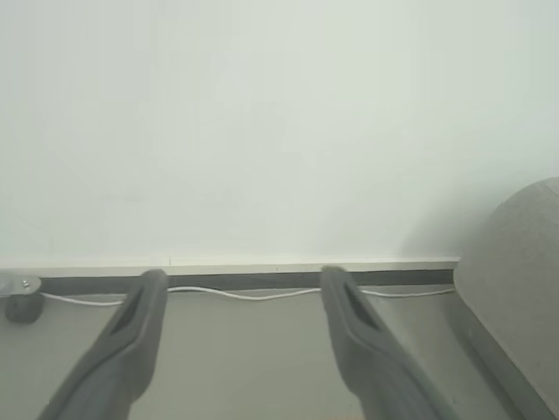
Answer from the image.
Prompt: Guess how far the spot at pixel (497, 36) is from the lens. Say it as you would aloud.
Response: sixty-one centimetres

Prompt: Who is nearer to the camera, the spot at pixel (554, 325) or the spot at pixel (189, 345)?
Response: the spot at pixel (554, 325)

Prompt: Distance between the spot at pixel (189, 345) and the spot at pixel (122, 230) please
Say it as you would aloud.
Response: twenty-four centimetres

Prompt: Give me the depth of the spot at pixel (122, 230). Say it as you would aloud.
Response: sixty-seven centimetres

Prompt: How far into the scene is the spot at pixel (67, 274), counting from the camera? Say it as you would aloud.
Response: sixty-eight centimetres

